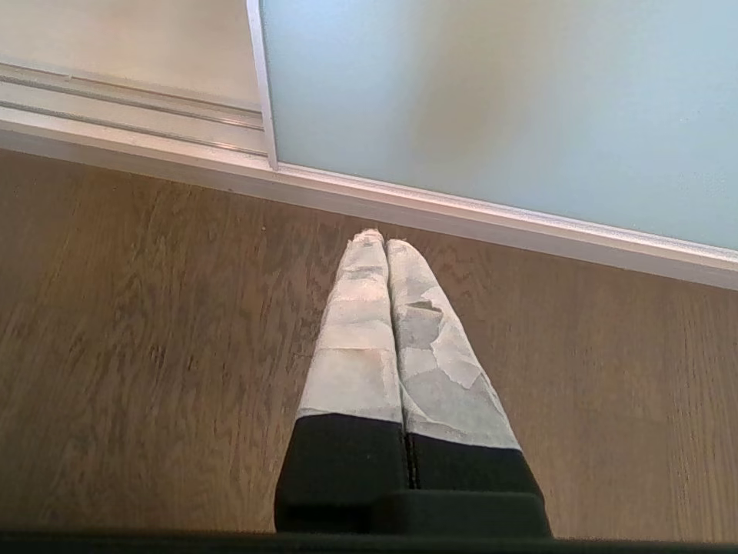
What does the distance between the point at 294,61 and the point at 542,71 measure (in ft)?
0.736

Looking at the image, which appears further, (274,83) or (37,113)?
(37,113)

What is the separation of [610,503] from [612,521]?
0.020 meters

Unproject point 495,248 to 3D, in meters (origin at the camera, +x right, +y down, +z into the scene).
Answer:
(0.178, -0.041, 0.719)

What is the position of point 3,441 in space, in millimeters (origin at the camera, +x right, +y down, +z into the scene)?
(-447, 201, 572)

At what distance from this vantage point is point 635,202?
604 mm

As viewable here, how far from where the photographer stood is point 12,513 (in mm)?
549

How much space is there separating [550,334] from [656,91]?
0.340 metres

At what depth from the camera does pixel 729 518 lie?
64.7 cm

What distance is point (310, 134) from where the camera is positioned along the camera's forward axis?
570mm

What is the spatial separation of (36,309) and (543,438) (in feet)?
2.231

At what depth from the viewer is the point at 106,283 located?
0.645m

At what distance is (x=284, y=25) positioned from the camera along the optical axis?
426 millimetres

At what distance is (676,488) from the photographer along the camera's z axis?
64.9 centimetres

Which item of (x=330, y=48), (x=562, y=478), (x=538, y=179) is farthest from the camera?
(x=562, y=478)

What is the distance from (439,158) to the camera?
0.581 m

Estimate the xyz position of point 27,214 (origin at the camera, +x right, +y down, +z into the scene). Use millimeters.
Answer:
(-479, -88, 661)

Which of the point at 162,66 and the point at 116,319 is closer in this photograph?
the point at 116,319

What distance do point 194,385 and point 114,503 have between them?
0.533 ft

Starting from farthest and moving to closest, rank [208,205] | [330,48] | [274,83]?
[208,205], [274,83], [330,48]

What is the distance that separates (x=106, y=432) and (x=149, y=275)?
0.674 ft

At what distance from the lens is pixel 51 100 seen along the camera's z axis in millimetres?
648

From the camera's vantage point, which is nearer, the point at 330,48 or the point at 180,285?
the point at 330,48
